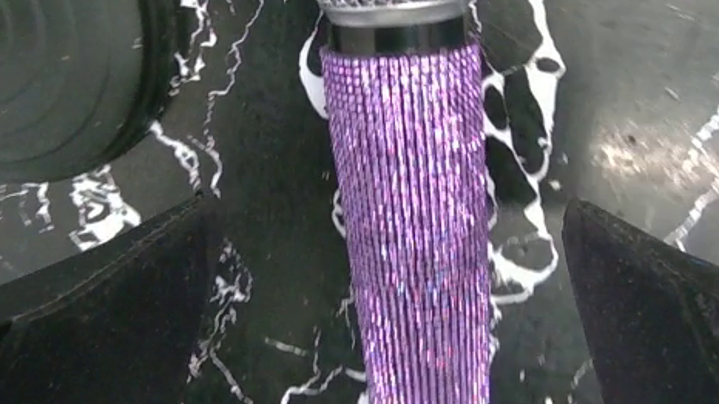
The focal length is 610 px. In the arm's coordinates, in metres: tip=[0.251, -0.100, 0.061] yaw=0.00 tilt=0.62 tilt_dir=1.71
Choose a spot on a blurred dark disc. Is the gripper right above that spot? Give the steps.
Blurred dark disc: pixel (42, 20)
Going straight down, the gripper lands at: (392, 210)
Gap right in the image: about -0.106 m
Gap up in the image: about 0.044 m
Image right, in the arm's axes = (cos(yaw), sin(yaw)) = (cos(0.00), sin(0.00)) = (1.000, 0.000)
Image up, in the arm's axes = (-sin(yaw), cos(yaw)) = (0.000, 1.000)
Move = gap right * image right + gap up * image up = -0.106 * (1.000, 0.000) + 0.044 * (0.000, 1.000) = (-0.106, 0.044) m
Goal = tip + move = (0.251, -0.100) + (-0.106, 0.044) = (0.145, -0.056) m
Distance to move = sqrt((-0.106)^2 + 0.044^2) = 0.115 m
Lined up (within 0.02 m)? 0.115 >= 0.02, so no
